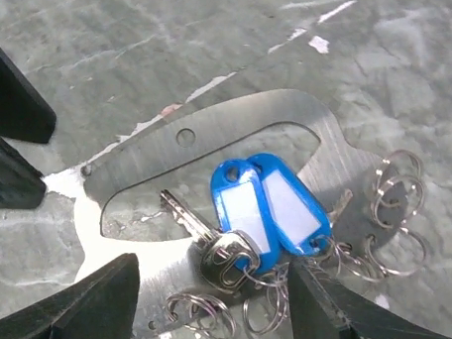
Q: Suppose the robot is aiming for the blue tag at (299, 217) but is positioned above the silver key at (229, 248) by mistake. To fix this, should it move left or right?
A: right
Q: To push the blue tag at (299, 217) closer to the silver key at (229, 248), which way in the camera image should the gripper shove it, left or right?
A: left
